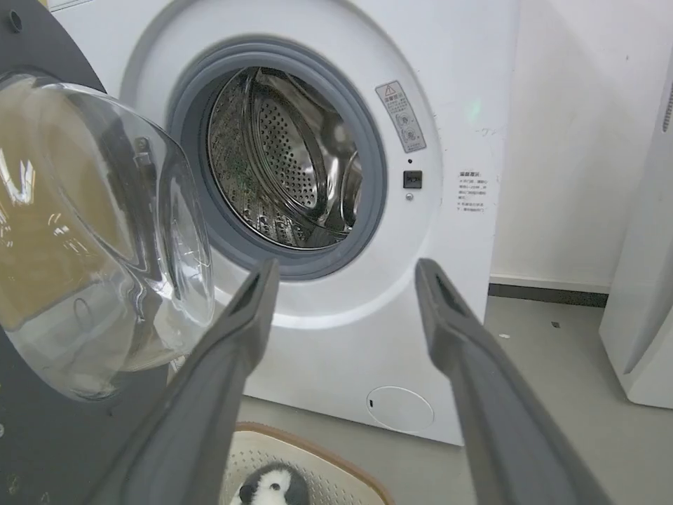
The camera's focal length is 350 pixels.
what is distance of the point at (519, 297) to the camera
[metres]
0.956 metres

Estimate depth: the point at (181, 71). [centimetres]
45.4 centimetres

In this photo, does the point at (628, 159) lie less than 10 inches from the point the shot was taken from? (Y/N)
N

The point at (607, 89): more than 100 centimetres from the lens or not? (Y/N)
N

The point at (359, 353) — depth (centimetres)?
54.6 centimetres

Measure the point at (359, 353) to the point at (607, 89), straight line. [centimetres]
72.8 centimetres

